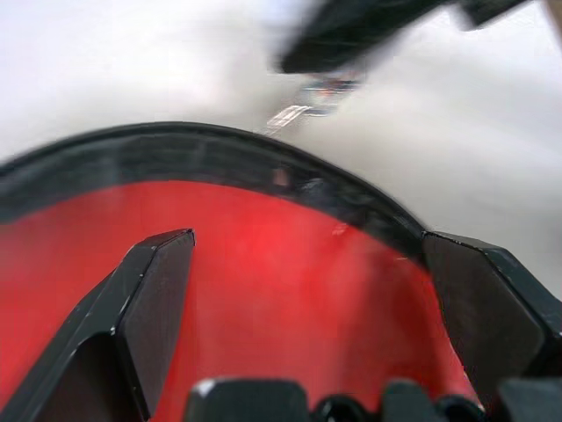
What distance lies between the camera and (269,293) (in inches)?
3.93

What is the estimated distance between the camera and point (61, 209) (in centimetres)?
11.5

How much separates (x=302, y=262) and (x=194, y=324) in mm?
37

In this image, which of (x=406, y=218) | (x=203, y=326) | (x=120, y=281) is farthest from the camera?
(x=406, y=218)

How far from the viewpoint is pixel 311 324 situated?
99 millimetres

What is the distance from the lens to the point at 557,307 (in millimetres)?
62

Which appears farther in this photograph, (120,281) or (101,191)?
(101,191)

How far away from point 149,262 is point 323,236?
59 mm

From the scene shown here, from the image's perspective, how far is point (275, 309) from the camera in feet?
0.32

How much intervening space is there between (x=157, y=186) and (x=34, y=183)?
0.134ft

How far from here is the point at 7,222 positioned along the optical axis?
0.11m

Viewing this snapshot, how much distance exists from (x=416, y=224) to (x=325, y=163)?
0.04m

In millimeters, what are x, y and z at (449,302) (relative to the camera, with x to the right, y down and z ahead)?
(42, 23, 87)

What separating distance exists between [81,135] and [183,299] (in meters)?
0.10

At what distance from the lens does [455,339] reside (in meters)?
0.08

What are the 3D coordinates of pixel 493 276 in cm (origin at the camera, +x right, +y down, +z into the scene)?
(4.4, 1.3, 7.1)

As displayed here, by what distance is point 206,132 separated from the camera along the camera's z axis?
135 millimetres

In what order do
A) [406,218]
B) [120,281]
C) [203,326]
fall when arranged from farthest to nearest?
[406,218] → [203,326] → [120,281]

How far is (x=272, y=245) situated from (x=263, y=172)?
0.111 ft

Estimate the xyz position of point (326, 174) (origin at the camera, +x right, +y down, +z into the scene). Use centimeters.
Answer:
(1.7, -1.5, 13.3)

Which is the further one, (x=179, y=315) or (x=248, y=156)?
(x=248, y=156)

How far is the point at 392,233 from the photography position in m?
0.12

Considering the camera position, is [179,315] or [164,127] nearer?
[179,315]
